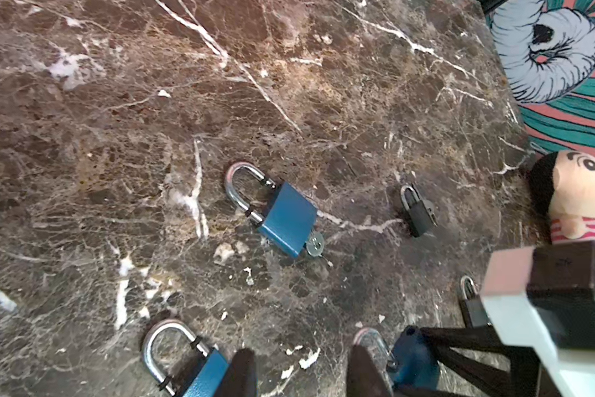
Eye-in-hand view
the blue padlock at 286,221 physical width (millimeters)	44
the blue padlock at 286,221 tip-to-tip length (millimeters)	101
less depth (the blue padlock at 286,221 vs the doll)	blue padlock
